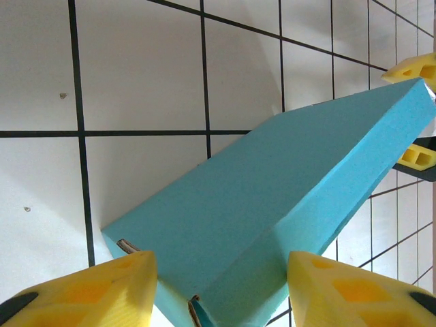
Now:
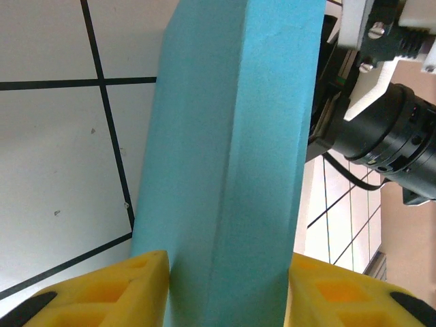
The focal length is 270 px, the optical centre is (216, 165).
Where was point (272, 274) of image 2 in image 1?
moved
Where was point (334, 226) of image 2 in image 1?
hidden
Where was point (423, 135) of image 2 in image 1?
out of view
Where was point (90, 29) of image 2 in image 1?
[206, 97]
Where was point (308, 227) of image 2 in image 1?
hidden
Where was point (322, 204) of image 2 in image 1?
[367, 253]
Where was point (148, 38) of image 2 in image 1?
[240, 103]
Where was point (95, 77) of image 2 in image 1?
[205, 129]
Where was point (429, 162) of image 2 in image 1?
out of view
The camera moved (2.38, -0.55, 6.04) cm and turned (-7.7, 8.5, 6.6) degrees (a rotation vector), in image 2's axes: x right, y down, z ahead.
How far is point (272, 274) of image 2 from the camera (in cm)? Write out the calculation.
In image 1: it moved, so can't triangulate
Depth by eye ≈ 7.6 cm
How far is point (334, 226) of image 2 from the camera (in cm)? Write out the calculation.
In image 1: hidden, so can't triangulate
Depth by eye ≈ 43.5 cm
